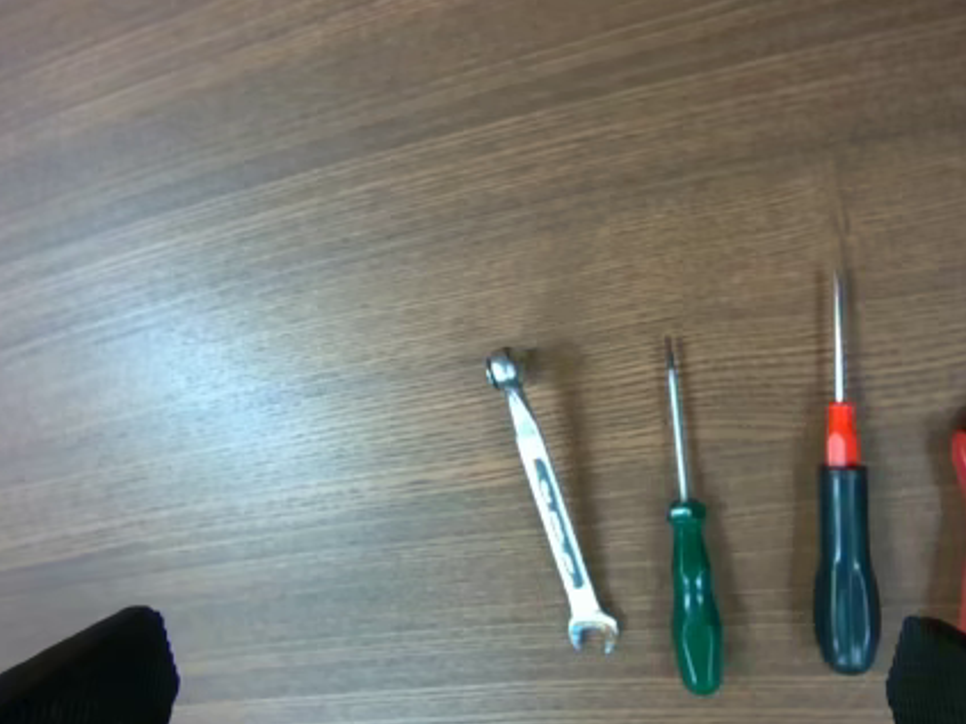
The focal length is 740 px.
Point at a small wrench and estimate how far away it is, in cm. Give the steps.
Position in the image: (503, 375)
Opposite edges: (488, 358), (593, 631)
Apparent size = sqrt((593 - 488)**2 + (631 - 358)**2) = 292 px
Real size ~ 11.8 cm
Distance from the camera = focal length * real size / apparent size = 740 * 11.8 / 292 = 29.9 cm
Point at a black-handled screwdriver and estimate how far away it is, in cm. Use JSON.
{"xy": [848, 610], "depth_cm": 26.4}
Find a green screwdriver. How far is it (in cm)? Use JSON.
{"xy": [697, 610], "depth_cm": 28.0}
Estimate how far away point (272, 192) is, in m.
0.340
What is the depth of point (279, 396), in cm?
33.8
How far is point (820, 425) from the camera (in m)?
0.284
